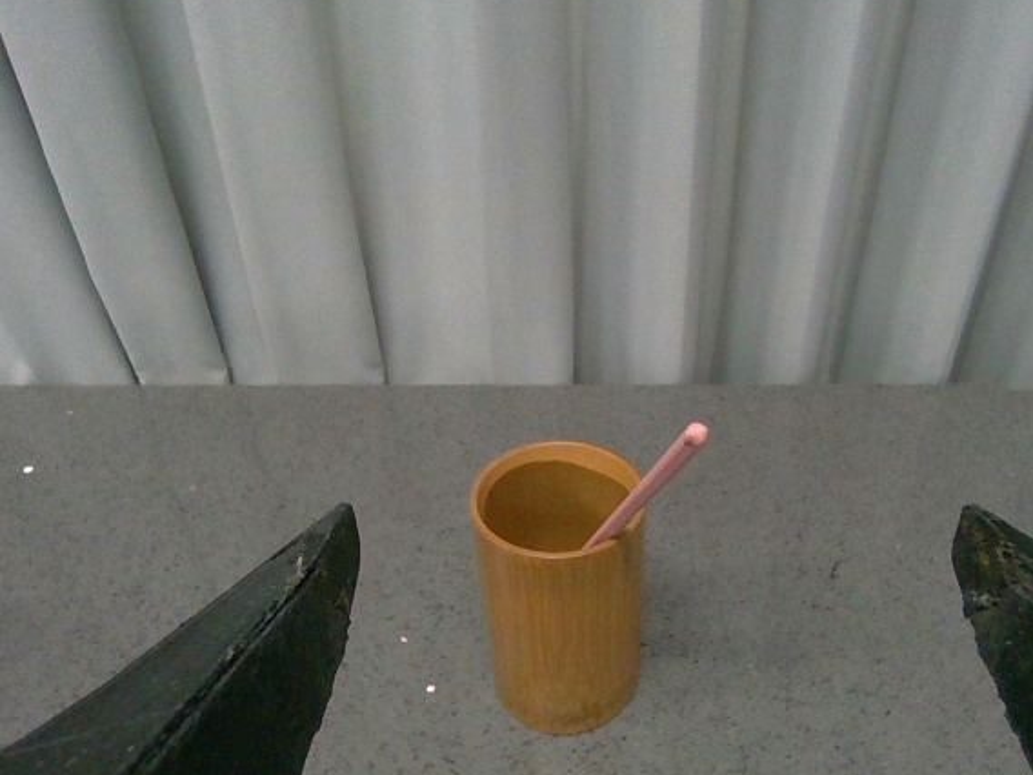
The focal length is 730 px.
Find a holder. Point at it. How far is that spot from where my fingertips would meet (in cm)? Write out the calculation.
Where the fingertips would meet: at (639, 524), depth ≈ 10.0 cm
Holder: at (561, 599), depth ≈ 32.1 cm
Forward = object depth - fingertip depth = 32.1 - 10.0 = 22.1 cm
Right of the fingertips ≈ -1.8 cm
Down from the fingertips ≈ 8.3 cm
Total distance = √(forward² + right² + down²) = √(22.1² + (-1.8)² + 8.3²) = 23.7 cm
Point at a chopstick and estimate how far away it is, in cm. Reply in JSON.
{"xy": [646, 486], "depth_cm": 27.5}
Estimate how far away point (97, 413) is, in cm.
61.6
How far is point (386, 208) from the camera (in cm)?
60.7
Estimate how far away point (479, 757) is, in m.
0.362
